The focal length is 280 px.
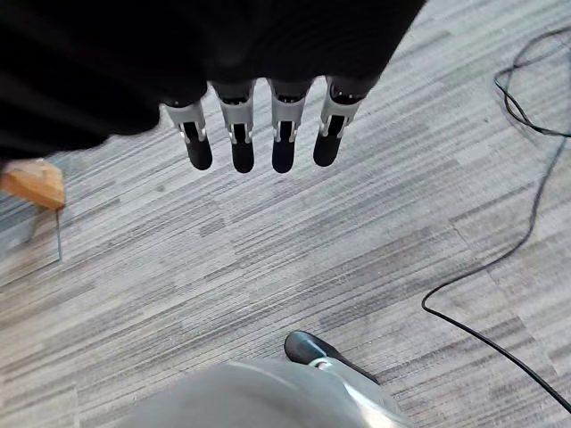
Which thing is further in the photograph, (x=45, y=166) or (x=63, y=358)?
(x=45, y=166)

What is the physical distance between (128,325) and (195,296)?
0.573 ft

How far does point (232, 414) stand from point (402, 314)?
0.426 m

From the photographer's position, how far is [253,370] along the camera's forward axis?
23.0cm

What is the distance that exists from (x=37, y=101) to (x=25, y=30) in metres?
0.023

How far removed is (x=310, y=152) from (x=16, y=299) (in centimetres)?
85.0

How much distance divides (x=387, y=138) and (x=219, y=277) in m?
0.491

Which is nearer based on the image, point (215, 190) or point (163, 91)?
point (163, 91)

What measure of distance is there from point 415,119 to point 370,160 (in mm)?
138

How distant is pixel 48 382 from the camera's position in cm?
64.4

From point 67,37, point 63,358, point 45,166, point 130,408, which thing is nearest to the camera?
point 67,37

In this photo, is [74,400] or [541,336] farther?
[74,400]

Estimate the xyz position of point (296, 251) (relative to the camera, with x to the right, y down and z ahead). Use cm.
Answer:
(3.8, 4.7, 60.0)

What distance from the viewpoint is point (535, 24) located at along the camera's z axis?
2.092ft

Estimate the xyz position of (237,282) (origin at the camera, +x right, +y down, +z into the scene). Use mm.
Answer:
(-91, 114, 611)

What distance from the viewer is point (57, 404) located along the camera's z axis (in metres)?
0.625

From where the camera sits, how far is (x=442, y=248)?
0.543 m

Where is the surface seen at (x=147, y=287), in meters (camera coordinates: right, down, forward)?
(-0.309, 0.135, 0.657)

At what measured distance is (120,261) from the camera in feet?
2.274

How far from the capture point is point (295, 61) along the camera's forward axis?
0.252ft

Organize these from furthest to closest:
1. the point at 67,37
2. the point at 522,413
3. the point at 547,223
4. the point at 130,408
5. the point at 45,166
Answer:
the point at 45,166, the point at 130,408, the point at 547,223, the point at 522,413, the point at 67,37

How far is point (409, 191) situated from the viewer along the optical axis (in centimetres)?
58.6

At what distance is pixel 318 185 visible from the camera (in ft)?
2.079
